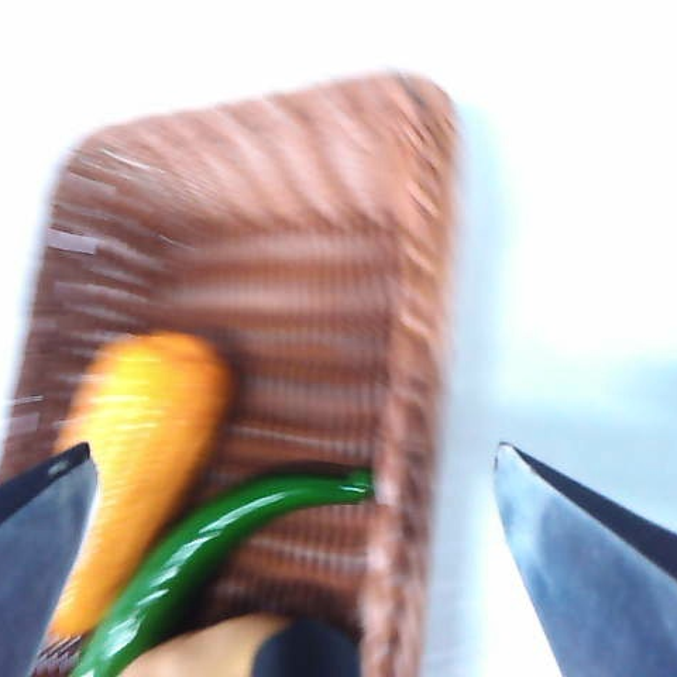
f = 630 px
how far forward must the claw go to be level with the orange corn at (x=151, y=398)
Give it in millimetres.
115 millimetres
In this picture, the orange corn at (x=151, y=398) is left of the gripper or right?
Left
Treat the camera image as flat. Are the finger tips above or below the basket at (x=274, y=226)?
Below
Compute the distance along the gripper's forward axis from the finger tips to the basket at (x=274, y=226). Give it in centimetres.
18.1 centimetres
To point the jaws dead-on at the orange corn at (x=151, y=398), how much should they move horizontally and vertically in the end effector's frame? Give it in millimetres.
Left 56 millimetres / down 38 millimetres
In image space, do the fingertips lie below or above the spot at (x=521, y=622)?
Above
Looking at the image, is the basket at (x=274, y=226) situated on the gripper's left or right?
Left
